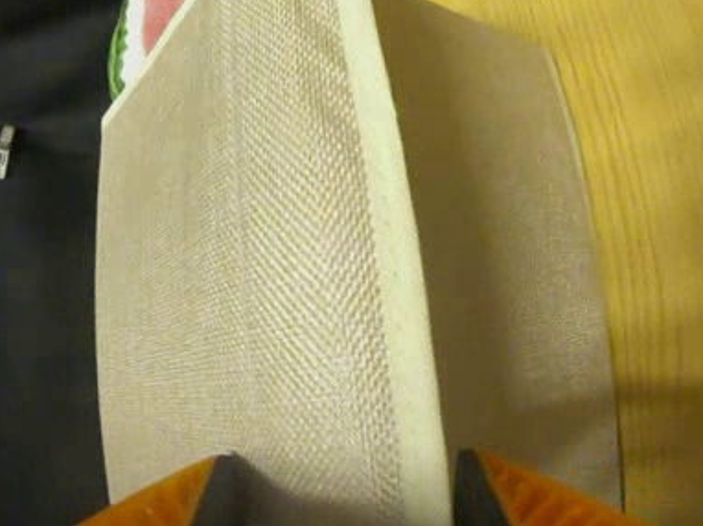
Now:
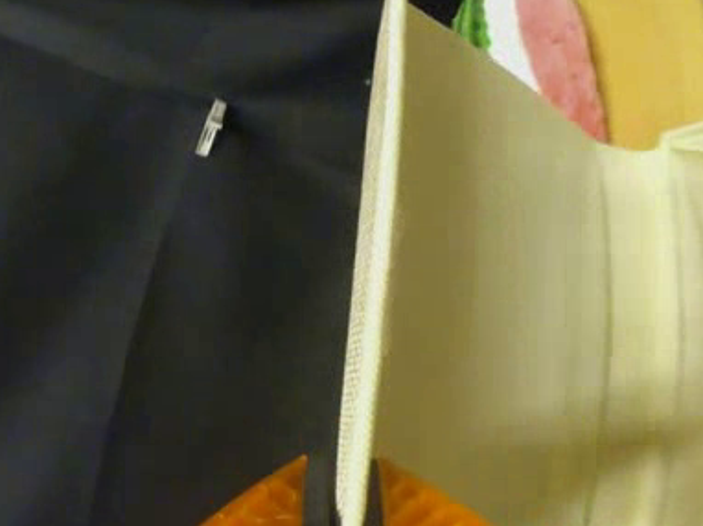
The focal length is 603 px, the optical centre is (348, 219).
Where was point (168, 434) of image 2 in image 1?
[13, 428]
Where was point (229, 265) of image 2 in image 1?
[34, 271]
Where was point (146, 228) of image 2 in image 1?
out of view
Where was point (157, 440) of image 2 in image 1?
[5, 434]
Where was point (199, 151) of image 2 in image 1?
out of view
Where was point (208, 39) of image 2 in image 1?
out of view
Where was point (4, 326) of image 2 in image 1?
out of view
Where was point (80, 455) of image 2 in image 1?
out of view
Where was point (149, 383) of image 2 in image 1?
out of view
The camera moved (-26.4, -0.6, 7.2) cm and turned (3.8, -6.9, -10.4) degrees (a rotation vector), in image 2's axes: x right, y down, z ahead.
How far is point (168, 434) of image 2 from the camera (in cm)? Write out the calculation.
Same point in image 1: (13, 428)
Lens distortion: too large to triangulate
Depth ~ 83.2 cm
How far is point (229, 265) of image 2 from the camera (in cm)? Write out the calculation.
Same point in image 1: (34, 271)
Lens distortion: too large to triangulate
Depth ~ 96.5 cm
